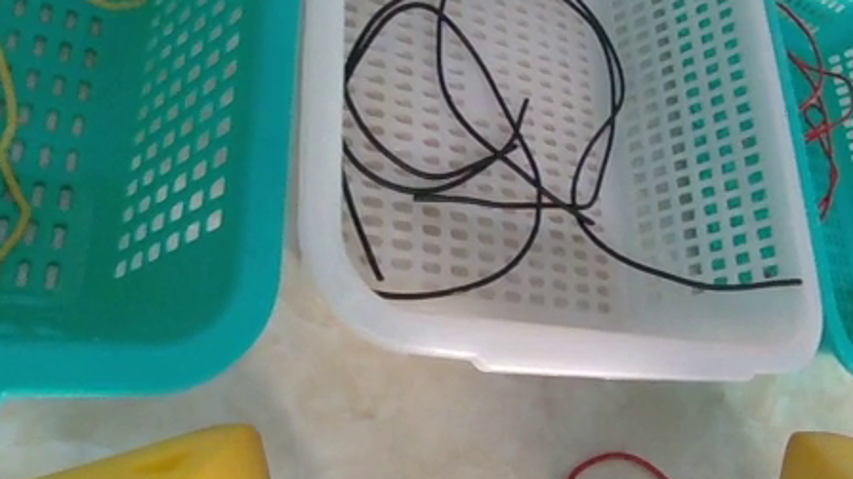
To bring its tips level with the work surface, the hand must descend 23 cm.
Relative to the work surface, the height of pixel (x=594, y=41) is 0 cm.
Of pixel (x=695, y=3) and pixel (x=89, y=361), pixel (x=89, y=361) is higher.
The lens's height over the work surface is 31 cm.
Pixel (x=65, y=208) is 0 cm above the work surface.
